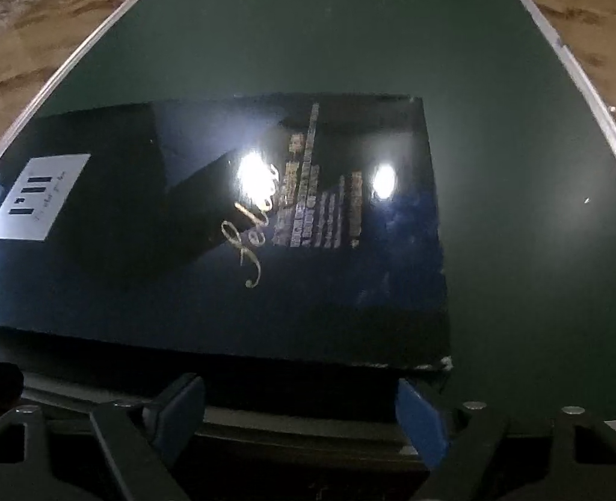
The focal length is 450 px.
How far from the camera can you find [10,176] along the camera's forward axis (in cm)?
21.0

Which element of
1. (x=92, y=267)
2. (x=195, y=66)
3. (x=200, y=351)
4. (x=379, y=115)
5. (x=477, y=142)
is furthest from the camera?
(x=195, y=66)

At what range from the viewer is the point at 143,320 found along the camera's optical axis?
0.152 m

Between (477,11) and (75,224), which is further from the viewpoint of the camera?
(477,11)

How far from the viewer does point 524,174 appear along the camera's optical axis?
11.01 inches

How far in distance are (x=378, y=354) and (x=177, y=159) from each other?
0.425 feet

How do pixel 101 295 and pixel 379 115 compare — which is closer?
pixel 101 295

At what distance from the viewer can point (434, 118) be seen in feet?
1.051

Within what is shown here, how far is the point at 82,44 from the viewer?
46.7 cm

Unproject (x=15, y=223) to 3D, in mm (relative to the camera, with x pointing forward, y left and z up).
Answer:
(186, 142, 15)

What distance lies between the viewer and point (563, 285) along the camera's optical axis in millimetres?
226

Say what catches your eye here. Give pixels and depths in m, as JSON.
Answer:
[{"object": "green board", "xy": [515, 114], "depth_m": 0.322}, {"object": "glossy black book", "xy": [208, 234], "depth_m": 0.173}]

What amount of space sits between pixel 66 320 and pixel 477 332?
0.622 ft

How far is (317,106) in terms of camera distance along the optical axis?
0.745ft

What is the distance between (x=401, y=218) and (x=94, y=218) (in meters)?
0.131

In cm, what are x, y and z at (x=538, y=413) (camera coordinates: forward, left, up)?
(18.5, -11.1, -7.7)

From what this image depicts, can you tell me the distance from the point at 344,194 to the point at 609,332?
16.8cm

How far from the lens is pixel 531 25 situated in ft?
1.408
